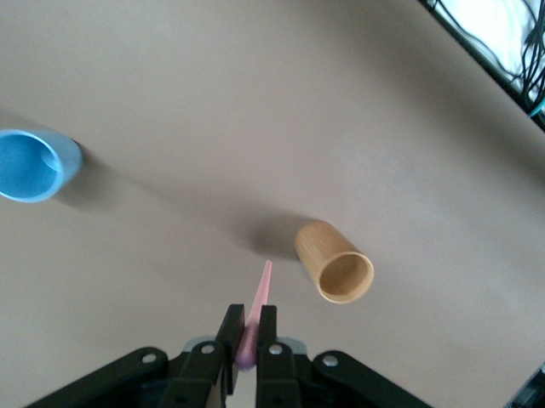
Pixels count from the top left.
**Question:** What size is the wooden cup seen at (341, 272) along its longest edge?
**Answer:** 14.3 centimetres

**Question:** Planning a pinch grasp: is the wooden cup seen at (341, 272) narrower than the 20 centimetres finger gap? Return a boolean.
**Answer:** true

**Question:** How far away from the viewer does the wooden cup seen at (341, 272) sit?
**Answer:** 51.4 centimetres

